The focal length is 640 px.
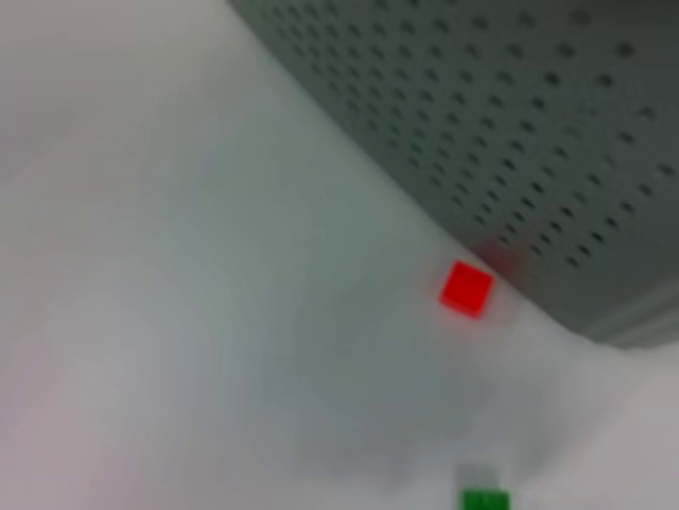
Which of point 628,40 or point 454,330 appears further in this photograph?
point 454,330

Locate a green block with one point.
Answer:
(485,497)

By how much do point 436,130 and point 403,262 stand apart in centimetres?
8.6

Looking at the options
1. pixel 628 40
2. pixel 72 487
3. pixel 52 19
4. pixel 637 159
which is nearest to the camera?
pixel 628 40

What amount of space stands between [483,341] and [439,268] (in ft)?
0.113

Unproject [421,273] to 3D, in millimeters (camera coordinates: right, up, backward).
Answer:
(32, -7, -267)

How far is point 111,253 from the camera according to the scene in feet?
0.887

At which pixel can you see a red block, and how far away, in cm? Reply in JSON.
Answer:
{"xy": [467, 288], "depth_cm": 25.7}

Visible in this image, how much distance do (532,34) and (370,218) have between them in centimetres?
14.9

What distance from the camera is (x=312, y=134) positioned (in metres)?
0.287

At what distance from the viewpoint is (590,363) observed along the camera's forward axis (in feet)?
0.835

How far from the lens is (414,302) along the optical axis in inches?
10.34

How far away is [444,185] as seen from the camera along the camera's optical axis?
8.55 inches

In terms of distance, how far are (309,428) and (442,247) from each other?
0.092 m

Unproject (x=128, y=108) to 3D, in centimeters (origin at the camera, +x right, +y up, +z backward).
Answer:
(-9.7, 6.6, -29.1)

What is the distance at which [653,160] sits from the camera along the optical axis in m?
0.132

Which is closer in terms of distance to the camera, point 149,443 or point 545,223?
point 545,223

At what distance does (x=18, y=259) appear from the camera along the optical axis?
26.9 centimetres

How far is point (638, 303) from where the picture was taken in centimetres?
18.1
